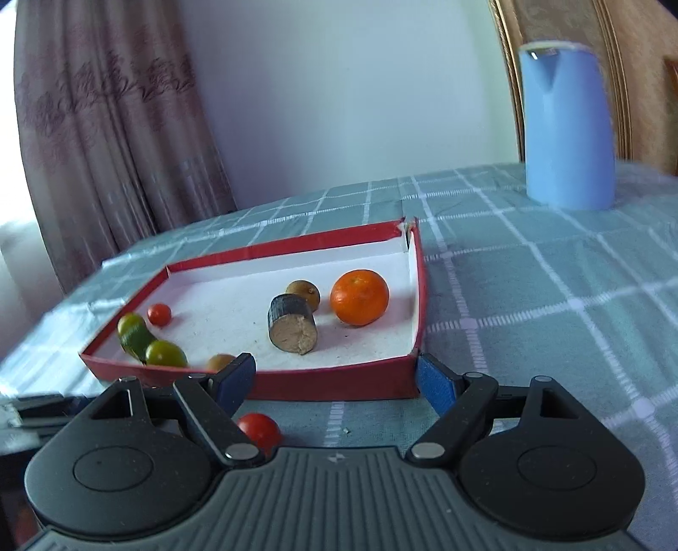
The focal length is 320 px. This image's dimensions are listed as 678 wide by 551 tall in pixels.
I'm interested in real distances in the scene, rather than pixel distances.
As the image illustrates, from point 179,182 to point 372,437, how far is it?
4.400 feet

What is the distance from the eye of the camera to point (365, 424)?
0.164 metres

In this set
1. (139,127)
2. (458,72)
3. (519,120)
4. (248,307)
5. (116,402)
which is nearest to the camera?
(116,402)

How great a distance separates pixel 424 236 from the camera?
0.349 metres

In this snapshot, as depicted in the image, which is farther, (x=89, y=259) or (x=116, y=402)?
(x=89, y=259)

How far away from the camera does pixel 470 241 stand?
315 millimetres

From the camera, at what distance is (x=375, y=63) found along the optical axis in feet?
2.900

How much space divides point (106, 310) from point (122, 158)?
789mm

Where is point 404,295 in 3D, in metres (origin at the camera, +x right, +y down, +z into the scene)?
(0.056, 0.010, 0.258)

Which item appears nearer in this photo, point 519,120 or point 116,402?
point 116,402

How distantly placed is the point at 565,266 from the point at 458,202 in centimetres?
21.7

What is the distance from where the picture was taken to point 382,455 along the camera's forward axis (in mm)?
56

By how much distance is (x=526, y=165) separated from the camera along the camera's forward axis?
39.2cm

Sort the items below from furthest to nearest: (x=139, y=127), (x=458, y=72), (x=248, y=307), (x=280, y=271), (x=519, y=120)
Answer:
(x=139, y=127) > (x=458, y=72) > (x=519, y=120) > (x=280, y=271) > (x=248, y=307)

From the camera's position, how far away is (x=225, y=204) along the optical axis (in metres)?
1.401

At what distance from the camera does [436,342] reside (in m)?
0.204

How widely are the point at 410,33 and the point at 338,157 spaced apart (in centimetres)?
54.6

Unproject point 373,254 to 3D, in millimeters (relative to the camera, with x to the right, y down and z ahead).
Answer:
(38, -29, 326)

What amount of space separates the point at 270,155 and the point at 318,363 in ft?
3.926

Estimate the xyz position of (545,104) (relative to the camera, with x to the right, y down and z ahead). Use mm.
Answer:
(271, -232, 295)

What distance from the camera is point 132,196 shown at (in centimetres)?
92.7

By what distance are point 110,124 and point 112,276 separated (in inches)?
26.84

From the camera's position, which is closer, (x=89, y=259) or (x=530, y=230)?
(x=530, y=230)
